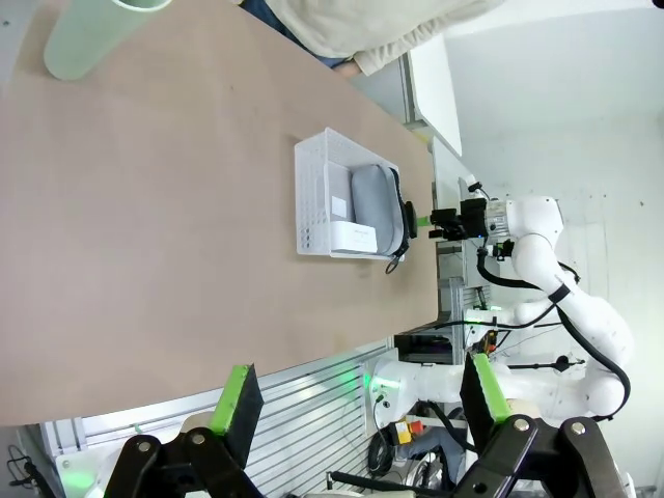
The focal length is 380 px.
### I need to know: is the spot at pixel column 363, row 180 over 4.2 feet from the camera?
no

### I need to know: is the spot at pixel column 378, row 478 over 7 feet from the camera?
no

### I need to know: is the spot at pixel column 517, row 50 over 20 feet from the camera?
no

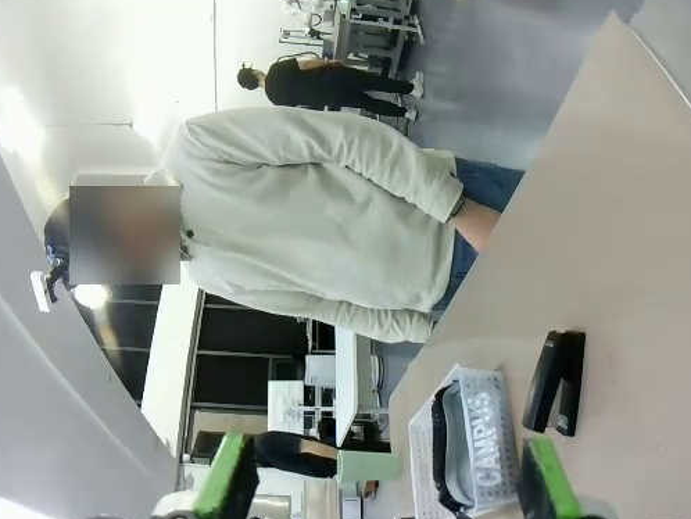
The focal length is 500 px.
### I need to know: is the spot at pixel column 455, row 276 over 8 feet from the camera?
no

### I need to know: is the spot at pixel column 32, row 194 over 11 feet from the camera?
yes

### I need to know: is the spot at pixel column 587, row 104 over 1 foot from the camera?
yes

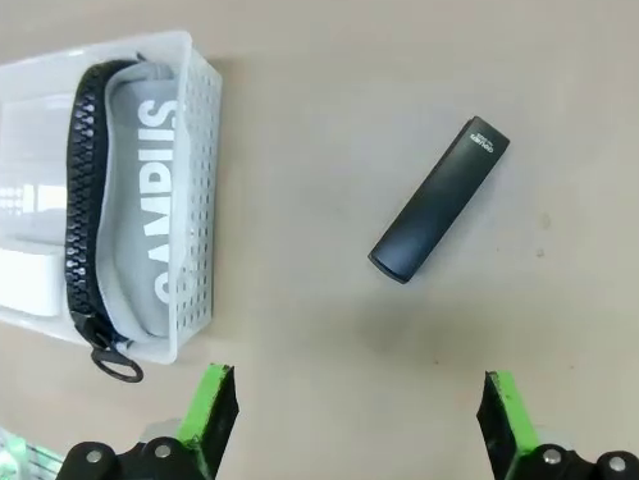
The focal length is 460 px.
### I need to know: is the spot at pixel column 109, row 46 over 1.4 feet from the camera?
no

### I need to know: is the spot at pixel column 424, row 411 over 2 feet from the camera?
no

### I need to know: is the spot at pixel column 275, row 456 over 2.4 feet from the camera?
no

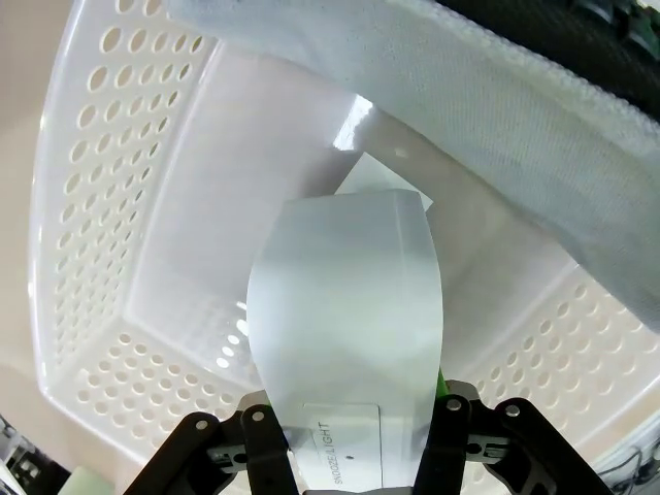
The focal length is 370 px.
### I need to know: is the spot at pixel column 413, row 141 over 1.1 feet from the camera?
no

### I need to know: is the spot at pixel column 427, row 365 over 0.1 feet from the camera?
yes

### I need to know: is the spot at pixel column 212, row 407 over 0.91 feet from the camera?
no

